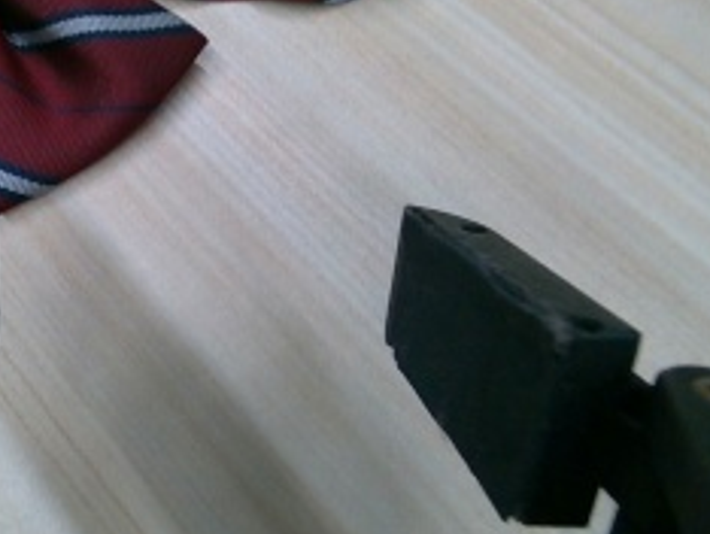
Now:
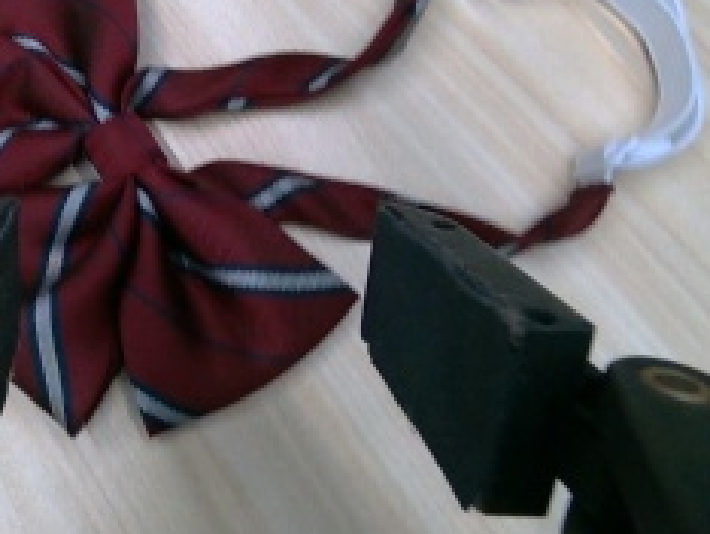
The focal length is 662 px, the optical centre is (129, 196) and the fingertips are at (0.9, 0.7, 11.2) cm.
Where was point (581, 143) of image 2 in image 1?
out of view
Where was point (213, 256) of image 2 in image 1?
[43, 10]
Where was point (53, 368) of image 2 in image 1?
out of view
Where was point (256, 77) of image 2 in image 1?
out of view
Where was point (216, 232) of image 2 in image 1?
out of view
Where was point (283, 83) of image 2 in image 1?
out of view
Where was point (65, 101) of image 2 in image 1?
out of view
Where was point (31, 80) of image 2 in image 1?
out of view
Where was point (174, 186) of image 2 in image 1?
out of view
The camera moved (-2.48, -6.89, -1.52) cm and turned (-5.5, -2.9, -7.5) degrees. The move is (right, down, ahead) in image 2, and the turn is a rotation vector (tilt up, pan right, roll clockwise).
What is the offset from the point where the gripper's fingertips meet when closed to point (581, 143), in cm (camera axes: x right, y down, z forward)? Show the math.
Same point in image 1: out of view, so can't triangulate
Estimated depth ≈ 16.9 cm
Right of the camera ≈ 11.7 cm
Down from the camera ≈ -1.4 cm
From the fingertips = (right, down, depth) − fingertips = (11.7, -1.4, 16.9) − (0.9, 0.7, 11.2) = (10.8, -2.1, 5.7) cm
Between the fingers? no
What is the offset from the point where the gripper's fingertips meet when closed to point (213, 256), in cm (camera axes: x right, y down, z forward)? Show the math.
Same point in image 1: (43, 10)
Lens distortion: small
With the camera's turn undone = (43, 10) rotated by (5.5, 2.9, 7.5) degrees = (104, -67)
Disparity in y = -67 − 256 = -323 px
Pixels from centre = -67 − 196 = -263 px
Depth = (focal length × move down − pixels from centre × move ahead) / disparity = (662 × (-6.89) − (-263) × (-1.52)) / (-323) = (-4561.18 − 399.76) / (-323) = -4960.94 / (-323) = 15.4 cm
Right of the camera = (x − centre x) × depth / focal length = (213 − 129) × 15.4 / 662 = 2.0 cm
Down from the camera = (y − centre y) × depth / focal length = (256 − 196) × 15.4 / 662 = 1.4 cm
From the fingertips = (right, down, depth) − fingertips = (2.0, 1.4, 15.4) − (0.9, 0.7, 11.2) = (1.1, 0.7, 4.2) cm
Between the fingers? no
